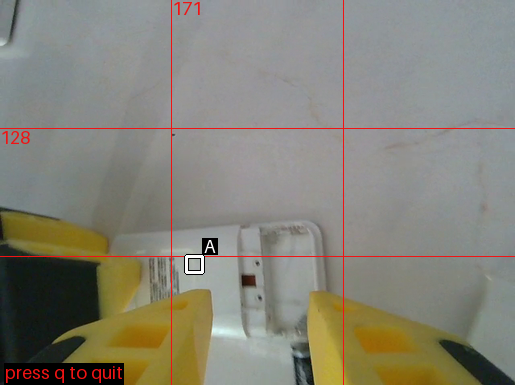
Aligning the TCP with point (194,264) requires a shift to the left.
